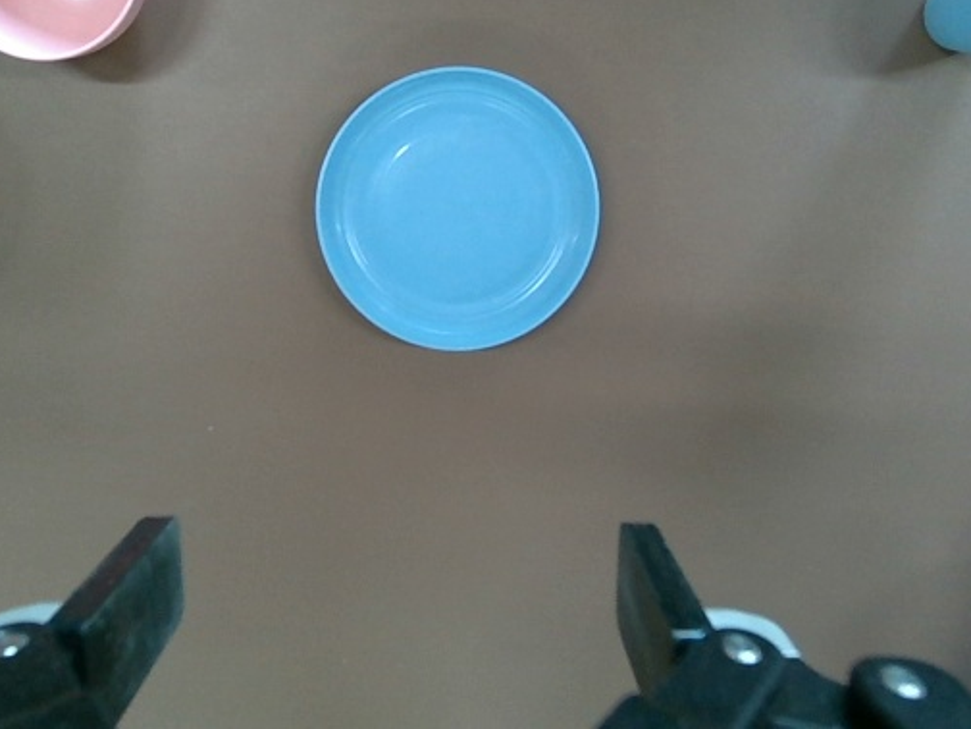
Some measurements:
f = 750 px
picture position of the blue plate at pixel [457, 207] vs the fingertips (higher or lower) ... higher
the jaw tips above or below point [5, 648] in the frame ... above
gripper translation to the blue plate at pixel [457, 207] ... 16 millimeters to the right; 60 millimeters up; 389 millimeters forward
